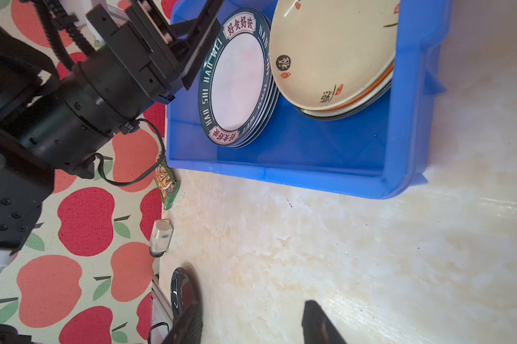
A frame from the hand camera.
(1) If the camera pans steadily, which direction, right or left, makes the blue bin at (x=361, y=155) drop out of view soonest?
Solution: Left
(2) After turning this image 90 degrees to the left, is the blue bin at (x=361, y=155) in the bottom or top half?
Solution: Top
